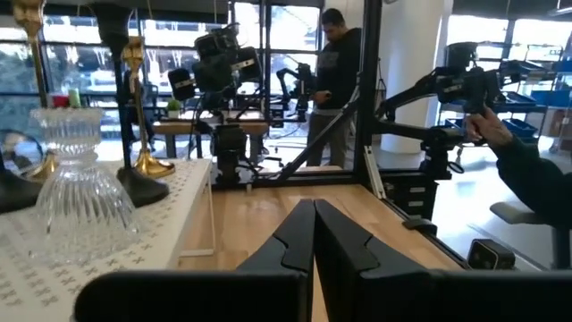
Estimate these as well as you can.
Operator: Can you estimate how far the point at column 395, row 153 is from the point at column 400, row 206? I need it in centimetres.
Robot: approx 405.2 centimetres
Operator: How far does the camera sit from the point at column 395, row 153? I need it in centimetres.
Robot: Its depth is about 464.5 centimetres.
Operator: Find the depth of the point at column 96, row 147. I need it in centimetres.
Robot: Estimated at 19.9 centimetres.
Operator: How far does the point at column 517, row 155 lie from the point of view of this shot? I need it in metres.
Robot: It's 0.642 metres away.
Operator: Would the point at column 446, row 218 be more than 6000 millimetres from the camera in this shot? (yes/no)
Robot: no
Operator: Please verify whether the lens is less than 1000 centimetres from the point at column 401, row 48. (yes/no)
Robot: yes
